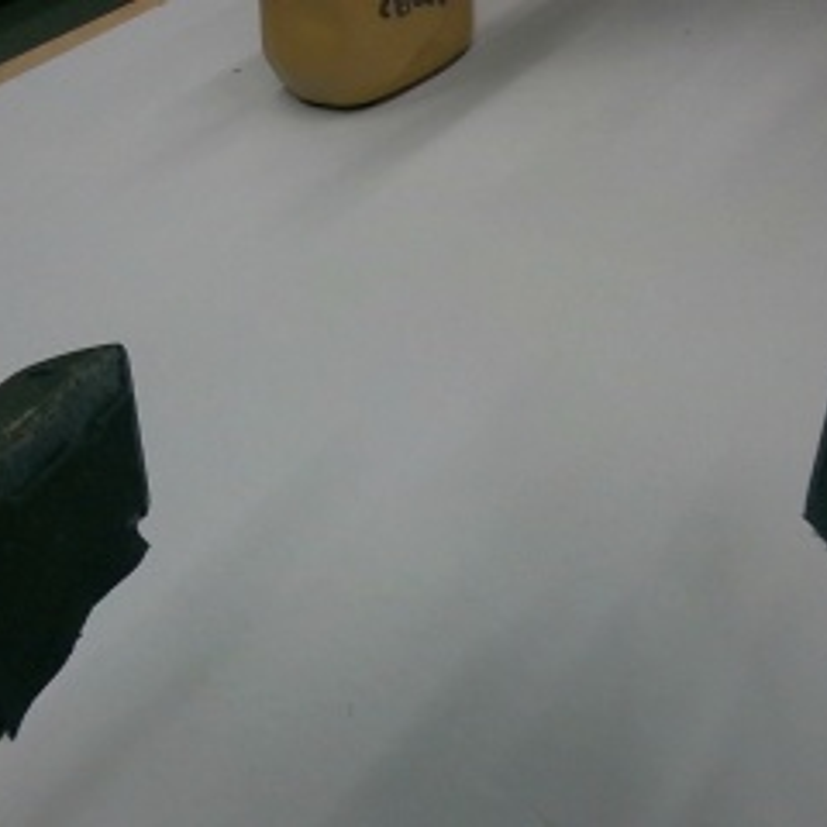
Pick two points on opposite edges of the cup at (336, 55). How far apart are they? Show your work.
Actual size ~ 7.4 cm
Edges: (267, 55), (460, 55)
Apparent size = 460 - 267 = 193 px
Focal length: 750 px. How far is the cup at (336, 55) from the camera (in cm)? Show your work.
Depth = focal length * actual size / apparent size = 750 * 7.4 / 193 = 28.8 cm
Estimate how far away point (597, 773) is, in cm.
11.6
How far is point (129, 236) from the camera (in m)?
0.252
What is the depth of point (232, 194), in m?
0.258
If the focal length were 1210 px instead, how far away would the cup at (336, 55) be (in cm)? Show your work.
Depth = focal length * actual size / apparent size = 1210 * 7.4 / 193 = 46.4 cm
